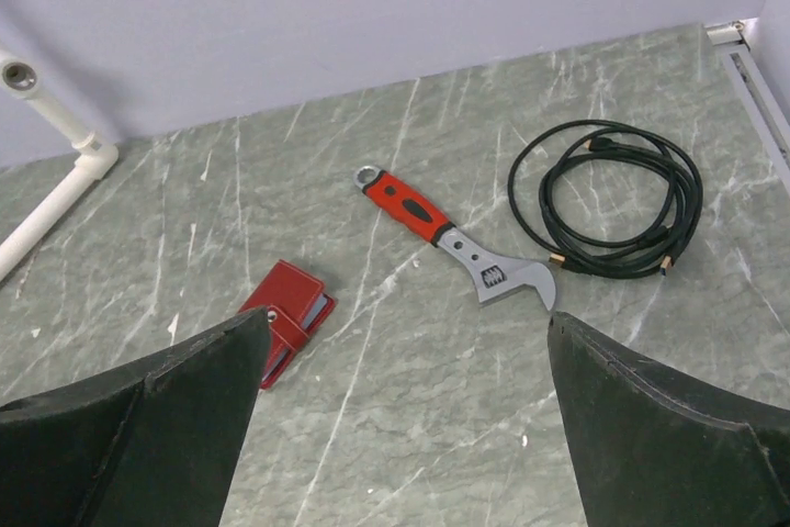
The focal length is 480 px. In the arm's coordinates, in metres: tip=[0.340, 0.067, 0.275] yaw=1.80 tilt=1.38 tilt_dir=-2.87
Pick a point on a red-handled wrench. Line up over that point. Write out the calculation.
Red-handled wrench: pixel (446, 236)
Going straight down, the gripper lands at: (497, 443)
Error right in the image ≈ -0.034 m
Error up in the image ≈ 0.187 m
Image right, in the arm's axes = (cos(yaw), sin(yaw)) = (cos(1.80), sin(1.80)) = (-0.227, 0.974)
Image up, in the arm's axes = (-sin(yaw), cos(yaw)) = (-0.974, -0.227)
Move = error right × image right + error up × image up = -0.034 × (-0.227, 0.974) + 0.187 × (-0.974, -0.227) = (-0.174, -0.076) m
Goal = tip + move = (0.340, 0.067) + (-0.174, -0.076) = (0.166, -0.009) m
Distance to move = √((-0.174)² + (-0.076)²) = 0.190 m
Lined up before the move (within 0.02 m)? 0.190 ≥ 0.02, so no
